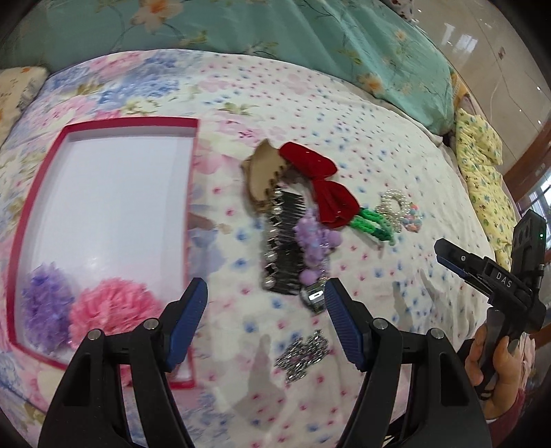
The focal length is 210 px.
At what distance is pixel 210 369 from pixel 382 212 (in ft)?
0.962

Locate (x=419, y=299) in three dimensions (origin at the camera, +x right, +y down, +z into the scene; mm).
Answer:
(209, 99, 217)

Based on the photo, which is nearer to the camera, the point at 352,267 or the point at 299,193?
the point at 352,267

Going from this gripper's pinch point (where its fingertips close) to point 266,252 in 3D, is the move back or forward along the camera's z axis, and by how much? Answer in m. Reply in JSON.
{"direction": "forward", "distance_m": 0.074}

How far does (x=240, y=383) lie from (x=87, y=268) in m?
0.180

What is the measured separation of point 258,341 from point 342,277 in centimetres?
11.8

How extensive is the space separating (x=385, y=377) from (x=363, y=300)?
19.1cm

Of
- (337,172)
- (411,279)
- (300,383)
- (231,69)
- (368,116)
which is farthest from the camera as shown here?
(368,116)

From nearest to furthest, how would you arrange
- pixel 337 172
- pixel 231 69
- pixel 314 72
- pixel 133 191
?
pixel 133 191 → pixel 337 172 → pixel 231 69 → pixel 314 72

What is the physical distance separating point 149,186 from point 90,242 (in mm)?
90

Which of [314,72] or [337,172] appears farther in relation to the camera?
[314,72]

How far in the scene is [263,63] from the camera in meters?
0.361

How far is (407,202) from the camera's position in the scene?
303 mm

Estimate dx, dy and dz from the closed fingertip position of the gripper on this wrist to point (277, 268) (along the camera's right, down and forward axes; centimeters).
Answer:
(1.3, 0.6, 7.3)

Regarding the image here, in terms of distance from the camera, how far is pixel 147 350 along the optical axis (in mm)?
58

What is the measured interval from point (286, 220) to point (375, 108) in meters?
0.489

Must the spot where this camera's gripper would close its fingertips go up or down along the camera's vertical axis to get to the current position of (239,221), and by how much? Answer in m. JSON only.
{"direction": "up", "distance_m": 0.039}

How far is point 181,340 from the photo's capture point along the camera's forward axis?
0.073 metres

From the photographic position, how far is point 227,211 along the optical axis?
0.225m

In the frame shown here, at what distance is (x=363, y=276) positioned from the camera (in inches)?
9.03

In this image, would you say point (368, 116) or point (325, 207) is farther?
point (368, 116)

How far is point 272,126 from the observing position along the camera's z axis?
0.329 meters

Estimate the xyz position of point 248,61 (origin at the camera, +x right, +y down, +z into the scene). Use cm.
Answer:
(-3.4, -34.4, 34.7)

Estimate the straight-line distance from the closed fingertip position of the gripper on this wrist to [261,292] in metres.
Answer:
0.076

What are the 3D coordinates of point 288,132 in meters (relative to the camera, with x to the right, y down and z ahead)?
(0.039, -0.158, 0.335)

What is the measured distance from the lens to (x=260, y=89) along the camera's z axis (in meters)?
0.357

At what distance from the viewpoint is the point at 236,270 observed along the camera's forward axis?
201mm
